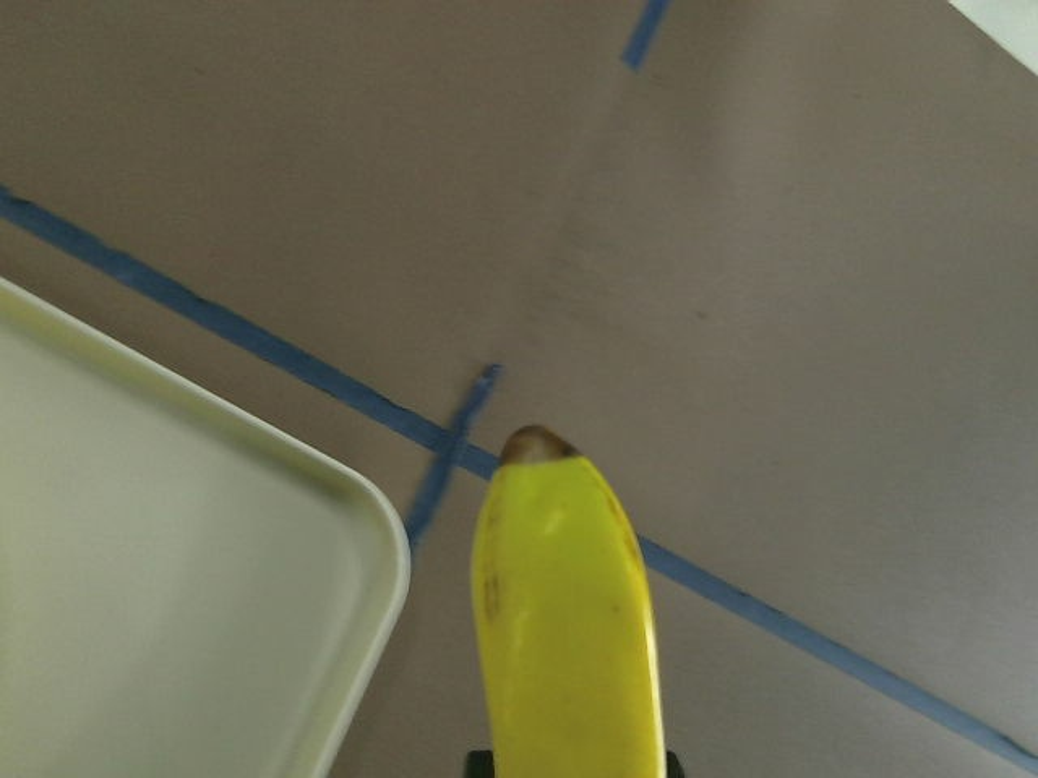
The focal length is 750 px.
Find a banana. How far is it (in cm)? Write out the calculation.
Pixel: (560, 587)
Opposite edges: (475, 612), (649, 597)
Span in the image = √((649 - 475)² + (612 - 597)²) = 175 px
Physical span ≈ 3.0 cm
Depth = focal length × physical span / span in the image = 750 × 3.0 / 175 = 12.9 cm
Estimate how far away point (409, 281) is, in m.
0.30
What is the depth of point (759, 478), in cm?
34.6
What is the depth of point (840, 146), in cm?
40.6
